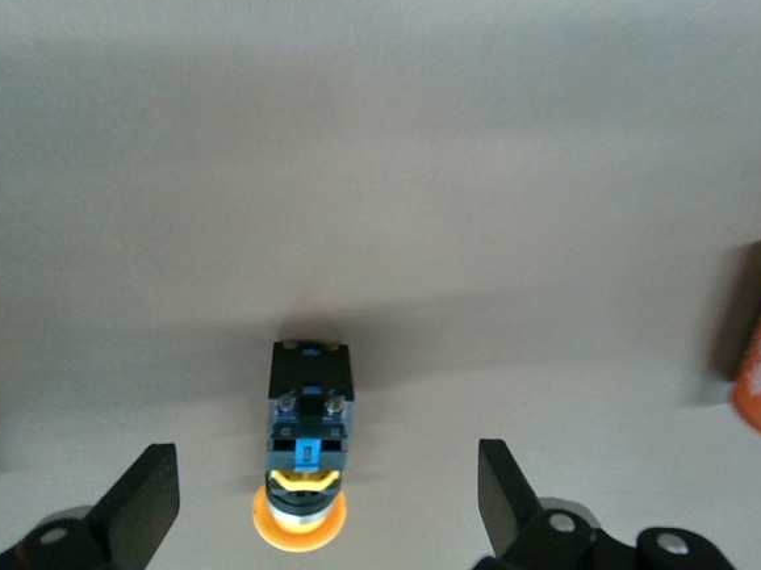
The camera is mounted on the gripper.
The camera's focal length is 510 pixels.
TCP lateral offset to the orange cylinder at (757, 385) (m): right by 0.174
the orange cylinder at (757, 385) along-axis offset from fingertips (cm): 4.6
